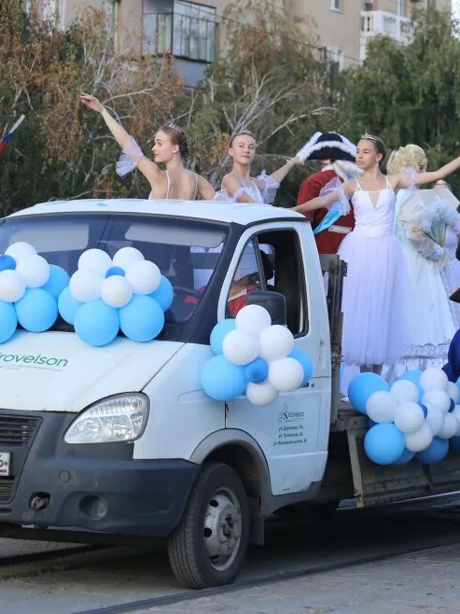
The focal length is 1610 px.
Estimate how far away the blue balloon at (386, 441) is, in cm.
990.6
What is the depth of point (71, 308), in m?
8.766
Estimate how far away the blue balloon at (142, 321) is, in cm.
854.7
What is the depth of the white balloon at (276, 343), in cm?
864.1
